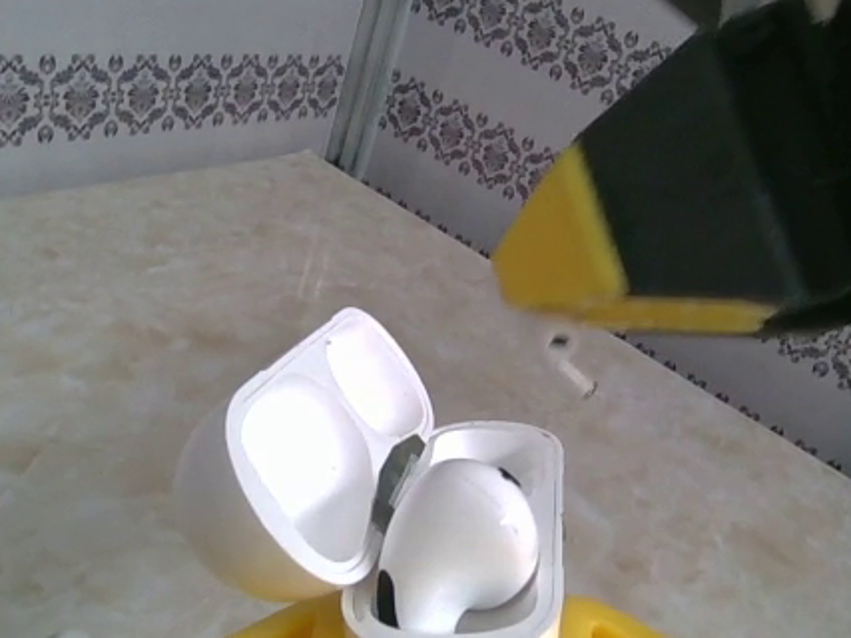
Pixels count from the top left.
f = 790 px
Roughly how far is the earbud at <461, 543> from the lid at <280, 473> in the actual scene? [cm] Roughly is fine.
About 2 centimeters
